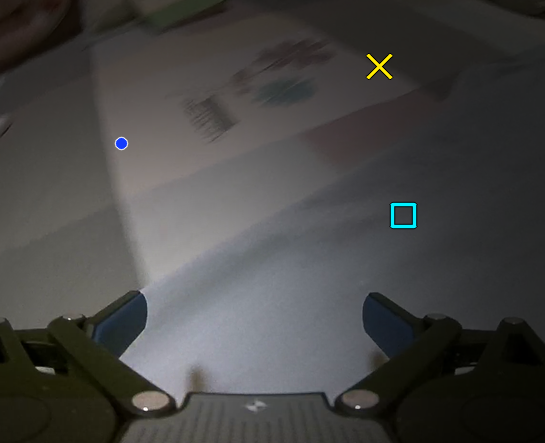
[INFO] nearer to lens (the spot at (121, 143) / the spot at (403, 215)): The spot at (403, 215).
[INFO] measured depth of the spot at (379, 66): 42.3cm.
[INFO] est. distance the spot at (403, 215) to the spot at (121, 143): 29.3cm.
